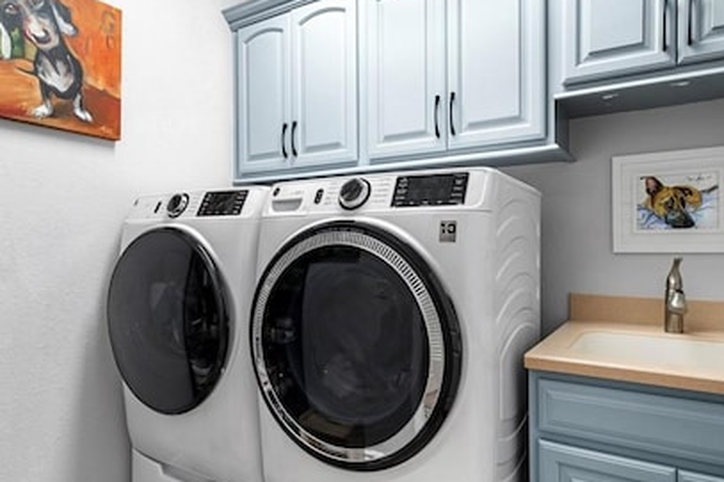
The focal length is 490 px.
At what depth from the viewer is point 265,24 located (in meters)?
2.26

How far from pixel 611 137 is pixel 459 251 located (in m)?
1.06

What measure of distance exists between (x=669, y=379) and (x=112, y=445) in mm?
1988

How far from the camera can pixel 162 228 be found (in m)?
1.76

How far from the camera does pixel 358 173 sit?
2.01 m

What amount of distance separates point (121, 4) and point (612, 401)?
2.24 m

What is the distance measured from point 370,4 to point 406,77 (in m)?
0.35

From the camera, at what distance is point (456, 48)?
174 cm

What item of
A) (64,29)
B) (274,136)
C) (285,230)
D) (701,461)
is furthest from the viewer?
(274,136)

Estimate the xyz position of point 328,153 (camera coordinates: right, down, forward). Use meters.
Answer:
(-0.14, -0.37, 2.07)

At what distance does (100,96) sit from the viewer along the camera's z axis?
1.91 meters

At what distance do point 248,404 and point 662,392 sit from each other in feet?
3.86

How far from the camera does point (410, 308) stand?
125cm

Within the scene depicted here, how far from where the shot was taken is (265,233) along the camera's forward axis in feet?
5.03

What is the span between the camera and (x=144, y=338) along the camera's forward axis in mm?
1744

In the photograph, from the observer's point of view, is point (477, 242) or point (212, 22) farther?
point (212, 22)

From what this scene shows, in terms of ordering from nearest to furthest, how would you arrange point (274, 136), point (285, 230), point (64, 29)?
1. point (285, 230)
2. point (64, 29)
3. point (274, 136)

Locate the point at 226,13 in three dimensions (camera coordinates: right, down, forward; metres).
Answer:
(-0.63, -1.08, 2.35)

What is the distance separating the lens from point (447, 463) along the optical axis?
1229 millimetres

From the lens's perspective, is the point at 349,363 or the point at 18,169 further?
the point at 18,169

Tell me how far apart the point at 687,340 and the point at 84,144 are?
227 centimetres

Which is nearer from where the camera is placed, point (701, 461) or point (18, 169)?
point (701, 461)

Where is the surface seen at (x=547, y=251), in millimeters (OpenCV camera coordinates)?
(769, 44, 1993)
